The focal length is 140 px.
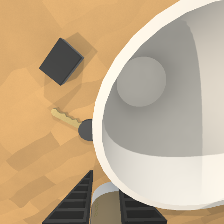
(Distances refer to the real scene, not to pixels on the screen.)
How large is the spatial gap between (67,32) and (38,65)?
0.132 feet

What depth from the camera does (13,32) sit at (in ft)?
0.375

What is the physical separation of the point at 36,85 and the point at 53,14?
64 mm

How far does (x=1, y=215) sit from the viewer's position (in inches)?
7.77

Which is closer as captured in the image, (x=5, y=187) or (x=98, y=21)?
(x=98, y=21)

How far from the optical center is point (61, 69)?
113 millimetres

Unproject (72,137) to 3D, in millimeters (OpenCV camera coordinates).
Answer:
(-45, 29, 154)

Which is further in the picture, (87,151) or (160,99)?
(87,151)

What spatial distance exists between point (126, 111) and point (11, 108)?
11.9cm

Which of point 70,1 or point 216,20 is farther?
point 70,1

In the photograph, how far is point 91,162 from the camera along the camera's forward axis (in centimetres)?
16.8

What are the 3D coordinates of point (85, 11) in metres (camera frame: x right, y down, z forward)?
(-0.022, -0.083, 0.111)

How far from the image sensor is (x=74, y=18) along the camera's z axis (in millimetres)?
113

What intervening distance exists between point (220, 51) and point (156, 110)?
69 mm

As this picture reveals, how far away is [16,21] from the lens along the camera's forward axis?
0.365 ft

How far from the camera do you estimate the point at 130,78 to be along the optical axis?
0.422 ft

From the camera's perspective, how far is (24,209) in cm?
19.5
